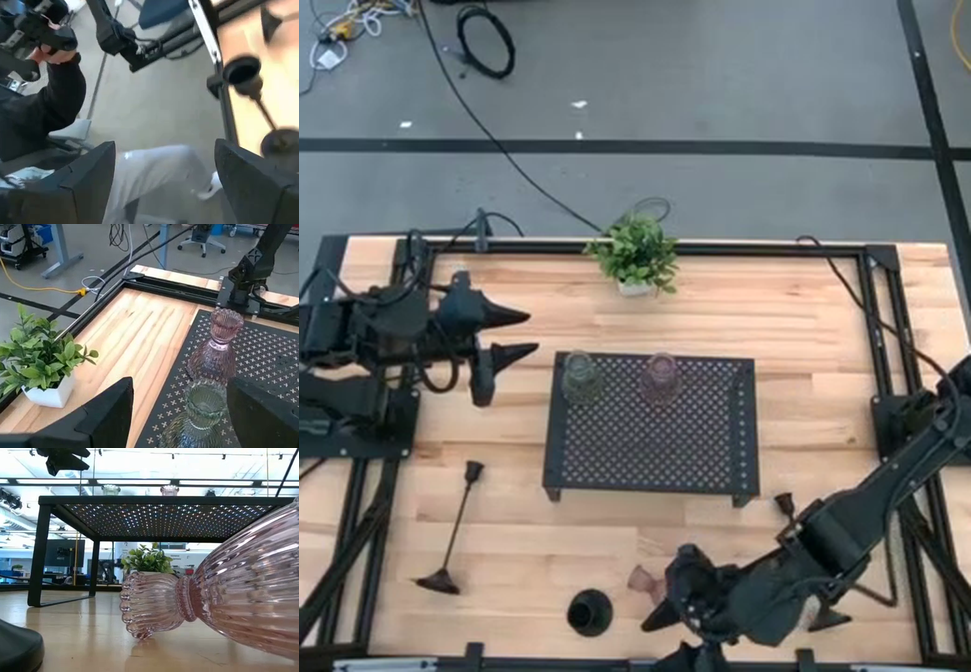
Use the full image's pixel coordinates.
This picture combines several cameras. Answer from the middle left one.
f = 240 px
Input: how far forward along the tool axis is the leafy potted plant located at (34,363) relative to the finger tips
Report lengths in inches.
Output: 8.6 inches
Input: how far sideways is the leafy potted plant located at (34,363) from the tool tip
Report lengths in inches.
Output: 7.7 inches to the left
